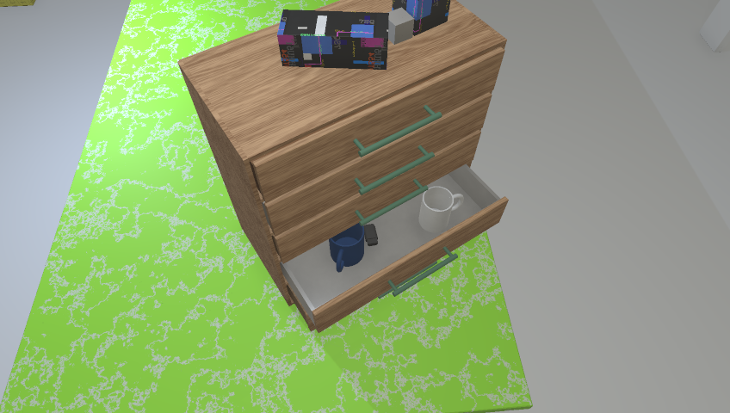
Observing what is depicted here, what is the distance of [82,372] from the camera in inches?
42.29

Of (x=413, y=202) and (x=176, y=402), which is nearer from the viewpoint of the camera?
(x=176, y=402)

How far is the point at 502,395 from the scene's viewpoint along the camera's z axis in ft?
3.45

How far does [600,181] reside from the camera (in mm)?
2157

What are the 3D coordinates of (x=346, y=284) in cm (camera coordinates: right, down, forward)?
(-4.1, 17.1, 106.9)

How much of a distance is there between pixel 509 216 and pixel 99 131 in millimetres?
1551

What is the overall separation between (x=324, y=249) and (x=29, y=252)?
1.50 meters

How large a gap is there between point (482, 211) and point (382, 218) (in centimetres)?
23.9

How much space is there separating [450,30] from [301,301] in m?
0.61

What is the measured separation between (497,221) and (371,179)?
1.241 feet

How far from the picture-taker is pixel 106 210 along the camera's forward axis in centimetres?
131.9

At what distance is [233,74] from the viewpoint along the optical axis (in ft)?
2.71

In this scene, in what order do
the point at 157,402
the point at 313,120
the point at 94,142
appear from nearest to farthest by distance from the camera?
the point at 313,120
the point at 157,402
the point at 94,142

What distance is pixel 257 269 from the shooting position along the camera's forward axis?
121.9 cm

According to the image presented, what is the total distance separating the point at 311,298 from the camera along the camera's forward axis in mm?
1050

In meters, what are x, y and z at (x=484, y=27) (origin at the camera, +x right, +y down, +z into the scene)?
(0.221, -0.333, 0.902)

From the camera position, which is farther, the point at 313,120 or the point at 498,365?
the point at 498,365

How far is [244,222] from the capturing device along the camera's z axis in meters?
1.14

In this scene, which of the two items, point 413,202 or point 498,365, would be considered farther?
point 413,202

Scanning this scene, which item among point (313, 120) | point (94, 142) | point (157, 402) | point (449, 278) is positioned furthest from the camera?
point (94, 142)

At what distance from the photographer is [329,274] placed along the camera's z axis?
1.08 m

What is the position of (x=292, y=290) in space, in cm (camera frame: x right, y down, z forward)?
(-16.4, 18.9, 109.3)

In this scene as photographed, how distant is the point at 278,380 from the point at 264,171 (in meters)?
0.54
